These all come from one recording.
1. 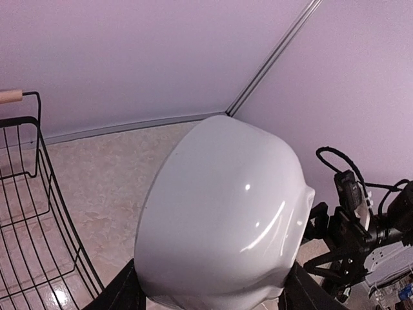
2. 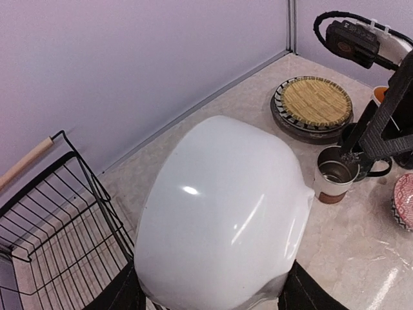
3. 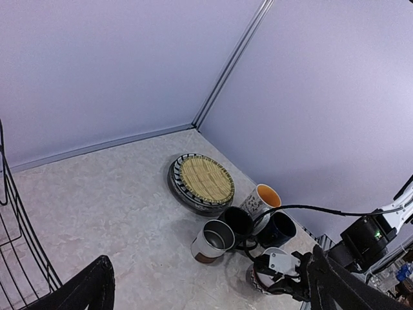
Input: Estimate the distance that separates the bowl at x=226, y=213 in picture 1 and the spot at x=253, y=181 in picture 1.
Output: About 0.014 meters.
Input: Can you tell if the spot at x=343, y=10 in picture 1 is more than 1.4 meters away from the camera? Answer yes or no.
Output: no
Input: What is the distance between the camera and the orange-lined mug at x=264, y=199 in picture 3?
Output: I'd say 0.630 meters.
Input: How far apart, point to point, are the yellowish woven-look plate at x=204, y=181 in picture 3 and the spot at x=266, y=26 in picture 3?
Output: approx 0.621 meters
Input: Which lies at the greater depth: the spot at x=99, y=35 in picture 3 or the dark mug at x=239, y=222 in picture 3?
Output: That would be the dark mug at x=239, y=222 in picture 3.
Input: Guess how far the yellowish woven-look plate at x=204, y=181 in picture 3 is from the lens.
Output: 0.670 meters or so.
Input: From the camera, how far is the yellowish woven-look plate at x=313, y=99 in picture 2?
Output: That's 0.513 meters.
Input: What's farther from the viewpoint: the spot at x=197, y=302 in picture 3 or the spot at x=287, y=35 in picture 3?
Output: The more distant is the spot at x=287, y=35 in picture 3.
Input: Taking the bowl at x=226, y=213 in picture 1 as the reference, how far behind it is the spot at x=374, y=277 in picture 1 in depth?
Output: By about 0.619 meters.
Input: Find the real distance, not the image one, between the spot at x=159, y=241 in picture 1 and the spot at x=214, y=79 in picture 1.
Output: It's about 0.726 meters.
